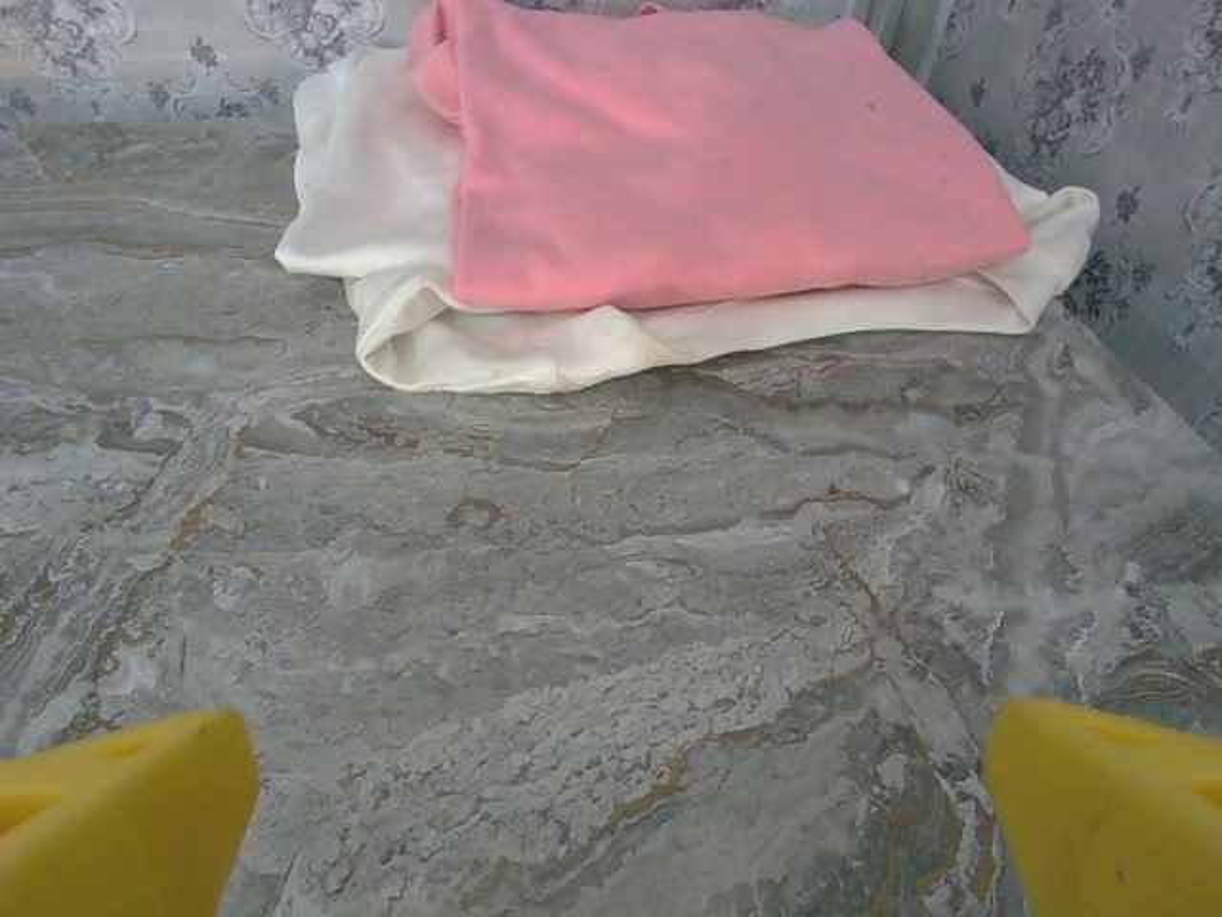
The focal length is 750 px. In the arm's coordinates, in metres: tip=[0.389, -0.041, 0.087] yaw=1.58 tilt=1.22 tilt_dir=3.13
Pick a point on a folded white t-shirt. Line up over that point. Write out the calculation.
Folded white t-shirt: at (382, 191)
Where the gripper would land: (608, 897)
Error right in the image ≈ -0.087 m
Error up in the image ≈ 0.236 m
Image right, in the arm's axes = (cos(yaw), sin(yaw)) = (cos(1.58), sin(1.58)) = (-0.009, 1.000)
Image up, in the arm's axes = (-sin(yaw), cos(yaw)) = (-1.000, -0.009)
Move = error right × image right + error up × image up = -0.087 × (-0.009, 1.000) + 0.236 × (-1.000, -0.009) = (-0.235, -0.089) m
Goal = tip + move = (0.389, -0.041) + (-0.235, -0.089) = (0.154, -0.130) m
Distance to move = √((-0.235)² + (-0.089)²) = 0.251 m
Lined up before moving (within 0.02 m)? 0.251 ≥ 0.02, so no
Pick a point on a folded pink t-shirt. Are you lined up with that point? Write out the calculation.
Folded pink t-shirt: at (707, 153)
Where the gripper would land: (608, 897)
Error right in the image ≈ 0.037 m
Error up in the image ≈ 0.239 m
Image right, in the arm's axes = (cos(yaw), sin(yaw)) = (cos(1.58), sin(1.58)) = (-0.009, 1.000)
Image up, in the arm's axes = (-sin(yaw), cos(yaw)) = (-1.000, -0.009)
Move = error right × image right + error up × image up = 0.037 × (-0.009, 1.000) + 0.239 × (-1.000, -0.009) = (-0.239, 0.035) m
Goal = tip + move = (0.389, -0.041) + (-0.239, 0.035) = (0.150, -0.006) m
Distance to move = √((-0.239)² + 0.035²) = 0.242 m
Lined up (within 0.02 m)? 0.242 ≥ 0.02, so no
